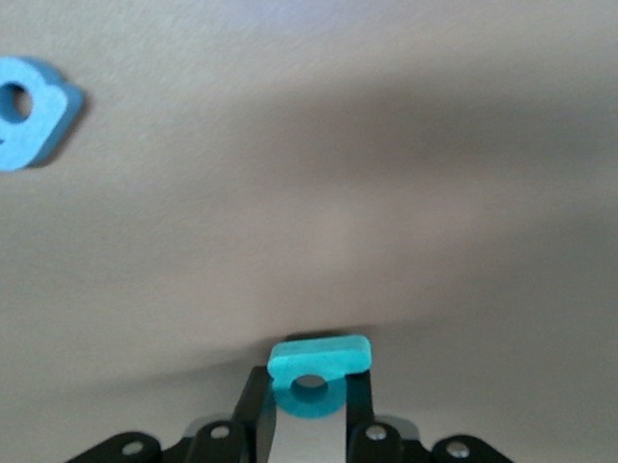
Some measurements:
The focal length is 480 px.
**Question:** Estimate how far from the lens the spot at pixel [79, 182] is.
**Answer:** Approximately 151 mm.

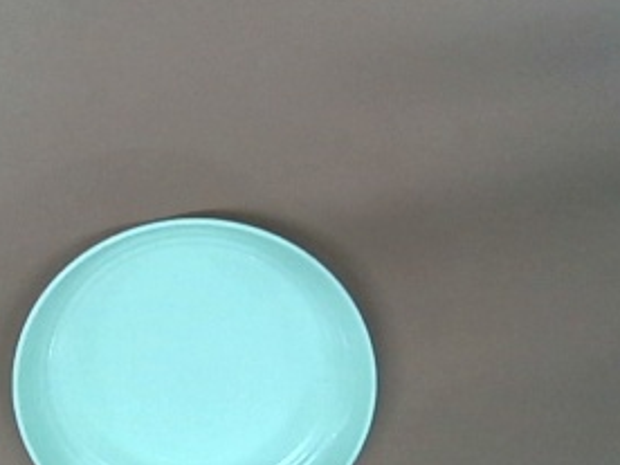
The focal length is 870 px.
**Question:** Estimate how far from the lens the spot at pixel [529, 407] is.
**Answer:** Approximately 530 mm.

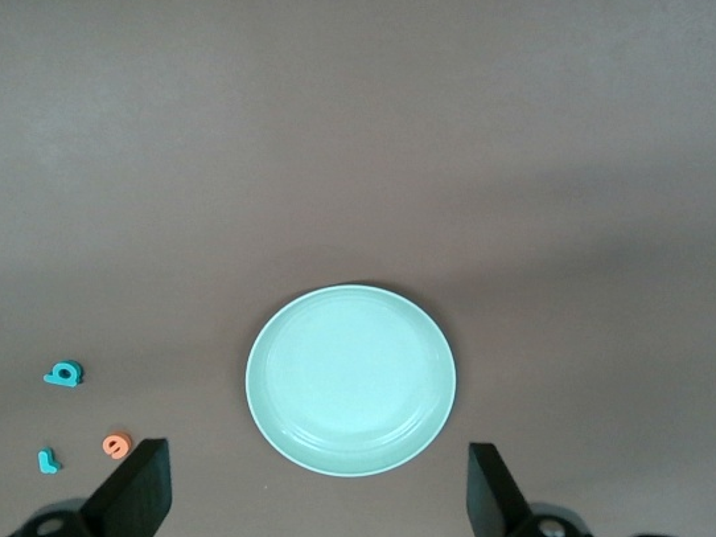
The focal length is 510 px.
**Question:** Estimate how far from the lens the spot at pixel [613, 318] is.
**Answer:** Approximately 497 mm.

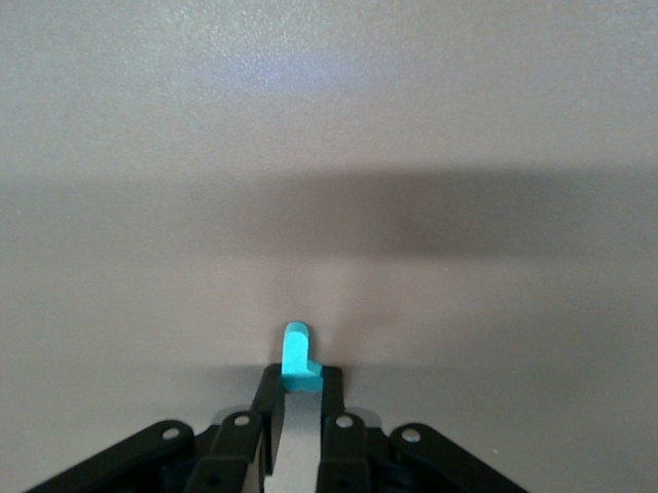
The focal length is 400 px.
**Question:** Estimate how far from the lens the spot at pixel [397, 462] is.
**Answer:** Approximately 105 mm.

